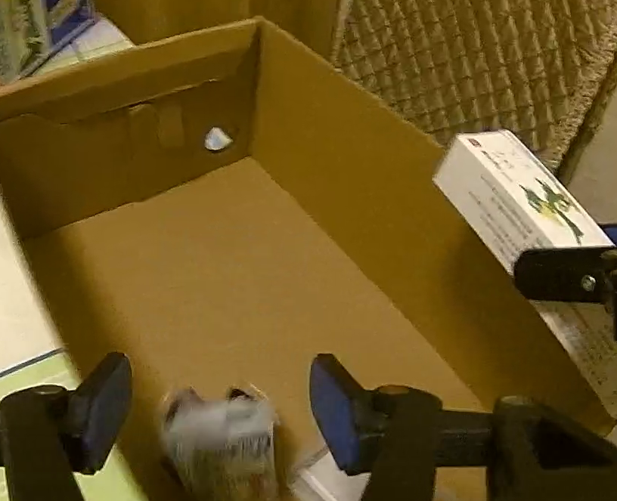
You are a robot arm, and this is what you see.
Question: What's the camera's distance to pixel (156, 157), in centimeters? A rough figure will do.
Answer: 40

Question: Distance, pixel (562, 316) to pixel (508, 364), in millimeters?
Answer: 122

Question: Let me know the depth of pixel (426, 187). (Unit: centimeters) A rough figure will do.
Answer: 32

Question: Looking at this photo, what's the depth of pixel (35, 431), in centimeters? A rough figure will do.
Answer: 8

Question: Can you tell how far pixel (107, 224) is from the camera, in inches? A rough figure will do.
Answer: 16

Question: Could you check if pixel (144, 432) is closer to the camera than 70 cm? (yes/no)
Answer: yes

